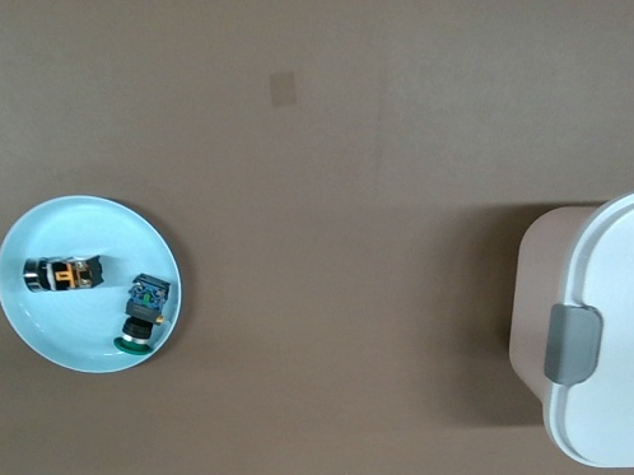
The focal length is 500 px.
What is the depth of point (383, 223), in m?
0.509
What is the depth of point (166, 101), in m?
0.471
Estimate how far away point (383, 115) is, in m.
0.480
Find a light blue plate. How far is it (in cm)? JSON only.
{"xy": [71, 327], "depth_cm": 52.8}
